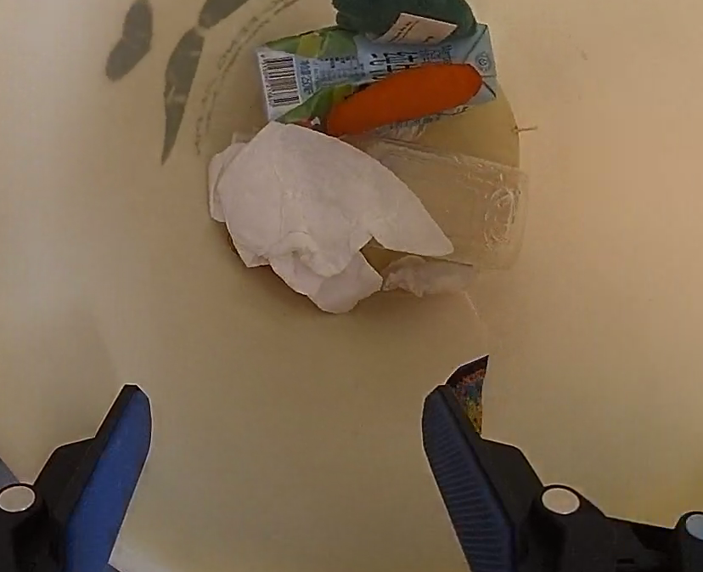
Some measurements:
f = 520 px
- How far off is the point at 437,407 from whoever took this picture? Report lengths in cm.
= 11.4
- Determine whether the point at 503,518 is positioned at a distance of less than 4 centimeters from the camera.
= no
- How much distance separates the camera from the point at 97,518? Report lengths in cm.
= 7.8
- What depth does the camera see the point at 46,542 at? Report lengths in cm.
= 6.3
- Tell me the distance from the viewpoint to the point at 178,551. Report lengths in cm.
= 10.6
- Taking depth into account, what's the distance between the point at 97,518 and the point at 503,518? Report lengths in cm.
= 6.9
